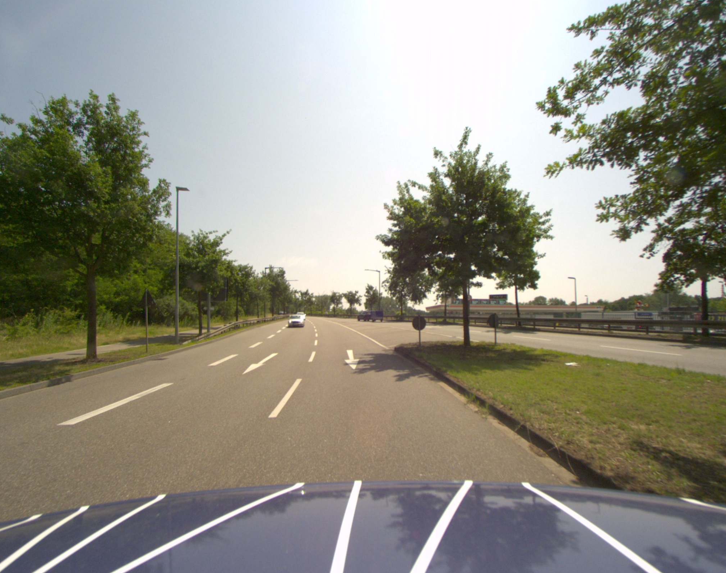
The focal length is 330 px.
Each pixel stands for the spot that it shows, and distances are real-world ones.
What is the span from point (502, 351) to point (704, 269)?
936cm

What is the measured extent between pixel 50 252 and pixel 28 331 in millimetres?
10772

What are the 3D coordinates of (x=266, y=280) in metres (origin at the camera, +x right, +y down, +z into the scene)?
(-13.65, -0.75, 46.07)

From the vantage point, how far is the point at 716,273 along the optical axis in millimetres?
14923

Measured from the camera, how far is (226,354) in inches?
575

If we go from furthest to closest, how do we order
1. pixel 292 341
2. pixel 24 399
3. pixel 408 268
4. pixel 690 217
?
1. pixel 292 341
2. pixel 408 268
3. pixel 24 399
4. pixel 690 217

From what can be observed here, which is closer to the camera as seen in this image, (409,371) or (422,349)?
(409,371)

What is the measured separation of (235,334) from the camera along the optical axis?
2638 cm

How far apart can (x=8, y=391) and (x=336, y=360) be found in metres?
8.69

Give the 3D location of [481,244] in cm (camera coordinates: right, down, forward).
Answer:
(398, -137, 1123)

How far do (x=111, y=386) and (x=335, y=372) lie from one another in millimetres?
6025

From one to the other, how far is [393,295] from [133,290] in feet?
113

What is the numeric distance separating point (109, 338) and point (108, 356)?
8107 millimetres

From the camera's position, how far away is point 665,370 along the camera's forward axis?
730 cm

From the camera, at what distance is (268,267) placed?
5016 centimetres

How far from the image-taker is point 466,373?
25.4 ft

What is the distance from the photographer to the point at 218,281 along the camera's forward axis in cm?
2429

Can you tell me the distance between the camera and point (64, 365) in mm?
11090

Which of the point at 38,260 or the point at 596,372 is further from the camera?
the point at 38,260

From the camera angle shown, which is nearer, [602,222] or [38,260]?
[602,222]

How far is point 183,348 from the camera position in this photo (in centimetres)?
1623

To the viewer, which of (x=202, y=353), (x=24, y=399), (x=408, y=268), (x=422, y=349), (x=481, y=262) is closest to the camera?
(x=24, y=399)

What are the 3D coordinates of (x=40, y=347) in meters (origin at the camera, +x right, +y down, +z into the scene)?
(-14.47, 2.76, 14.25)
